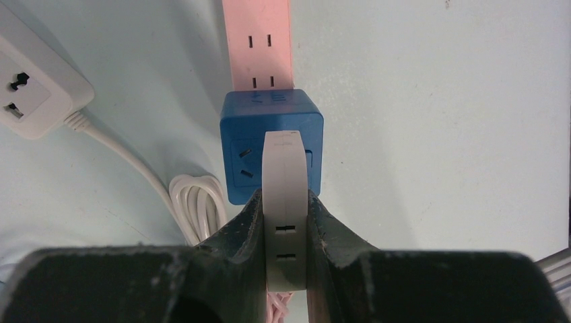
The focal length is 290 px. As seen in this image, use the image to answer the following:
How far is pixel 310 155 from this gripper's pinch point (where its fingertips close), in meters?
0.03

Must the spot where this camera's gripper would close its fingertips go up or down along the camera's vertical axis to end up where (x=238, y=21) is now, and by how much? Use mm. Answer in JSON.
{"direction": "up", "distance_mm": 111}

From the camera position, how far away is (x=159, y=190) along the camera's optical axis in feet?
0.85

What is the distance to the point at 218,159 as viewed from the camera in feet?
0.85

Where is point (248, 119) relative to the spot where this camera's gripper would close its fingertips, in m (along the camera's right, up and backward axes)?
(-0.021, 0.041, -0.012)

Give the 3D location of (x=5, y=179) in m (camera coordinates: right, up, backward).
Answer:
(-0.234, -0.014, -0.238)

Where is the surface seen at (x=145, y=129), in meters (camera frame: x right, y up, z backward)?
(-0.118, 0.028, -0.238)

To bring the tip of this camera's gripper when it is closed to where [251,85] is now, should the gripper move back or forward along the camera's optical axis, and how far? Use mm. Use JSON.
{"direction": "forward", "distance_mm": 61}

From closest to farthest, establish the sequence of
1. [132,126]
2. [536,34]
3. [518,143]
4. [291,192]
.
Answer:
[291,192] < [132,126] < [536,34] < [518,143]

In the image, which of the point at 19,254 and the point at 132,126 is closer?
the point at 132,126

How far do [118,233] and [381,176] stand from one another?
26.6cm

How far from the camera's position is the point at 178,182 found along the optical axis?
24.3 cm

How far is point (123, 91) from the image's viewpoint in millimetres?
223

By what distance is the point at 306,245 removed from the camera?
79mm

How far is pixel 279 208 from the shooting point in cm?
10.9

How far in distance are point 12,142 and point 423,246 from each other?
0.42 metres

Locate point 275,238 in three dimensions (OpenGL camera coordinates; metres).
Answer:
(-0.004, -0.022, -0.085)

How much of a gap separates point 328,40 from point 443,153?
169 millimetres

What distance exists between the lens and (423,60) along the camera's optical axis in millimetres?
250

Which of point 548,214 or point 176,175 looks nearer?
point 176,175

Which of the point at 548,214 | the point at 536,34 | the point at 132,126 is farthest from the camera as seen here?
the point at 548,214

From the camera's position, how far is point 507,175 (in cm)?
32.4

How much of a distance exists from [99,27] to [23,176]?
14.4 cm

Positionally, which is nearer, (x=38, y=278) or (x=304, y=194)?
(x=38, y=278)

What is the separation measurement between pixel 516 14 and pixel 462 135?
0.364ft

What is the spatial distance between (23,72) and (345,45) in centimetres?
22.4

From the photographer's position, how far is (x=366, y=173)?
11.51 inches
